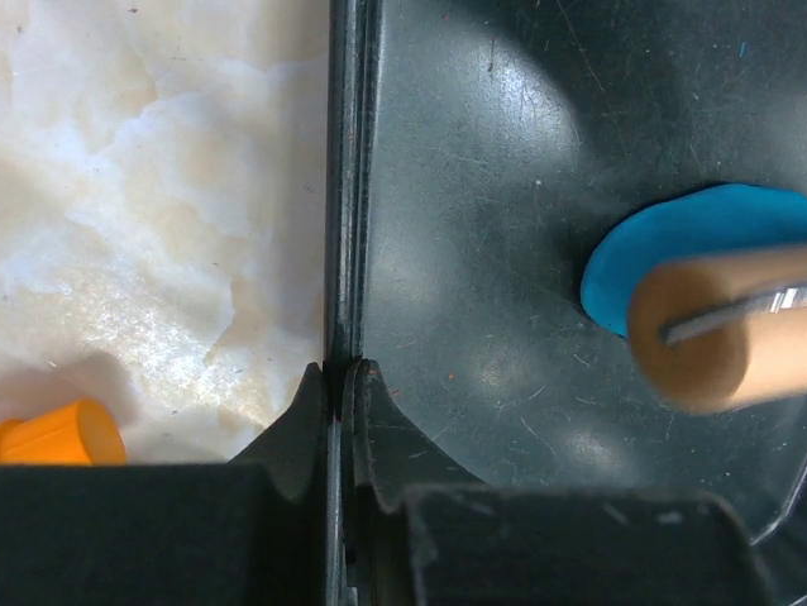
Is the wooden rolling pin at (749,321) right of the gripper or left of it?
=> Right.
